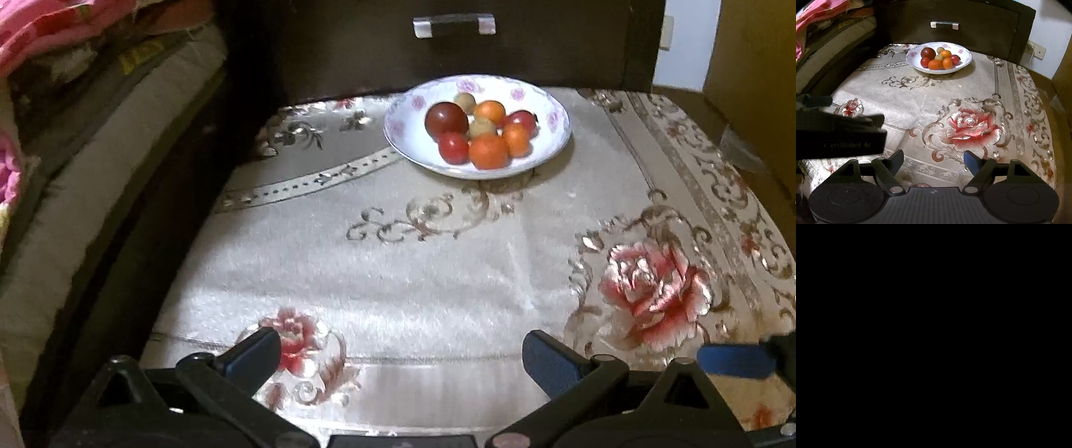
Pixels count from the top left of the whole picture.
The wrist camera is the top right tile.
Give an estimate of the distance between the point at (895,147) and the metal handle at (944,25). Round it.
~37 cm
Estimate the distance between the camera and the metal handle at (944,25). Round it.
~31 cm
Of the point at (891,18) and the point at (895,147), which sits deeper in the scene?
the point at (891,18)
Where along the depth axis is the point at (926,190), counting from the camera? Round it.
~6 cm
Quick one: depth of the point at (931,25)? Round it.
~32 cm
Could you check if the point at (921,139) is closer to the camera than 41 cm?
yep
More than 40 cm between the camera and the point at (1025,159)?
nope
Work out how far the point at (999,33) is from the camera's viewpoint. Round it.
~29 cm
